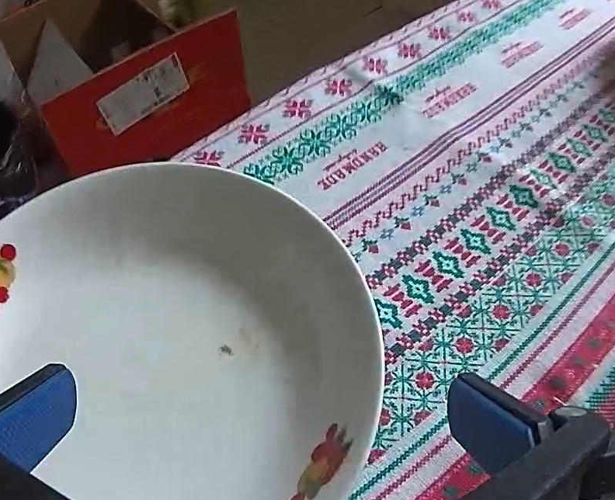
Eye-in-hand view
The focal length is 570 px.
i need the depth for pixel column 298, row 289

20.9 centimeters.

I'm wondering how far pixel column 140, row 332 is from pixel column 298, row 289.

6.7 centimeters.

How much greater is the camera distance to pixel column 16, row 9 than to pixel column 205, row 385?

95.0 centimeters.

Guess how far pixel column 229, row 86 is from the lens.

83.2 centimeters.

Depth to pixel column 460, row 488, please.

18.2 centimeters.

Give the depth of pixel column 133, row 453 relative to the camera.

19.4 centimeters.

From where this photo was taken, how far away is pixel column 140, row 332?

22.2 centimeters.

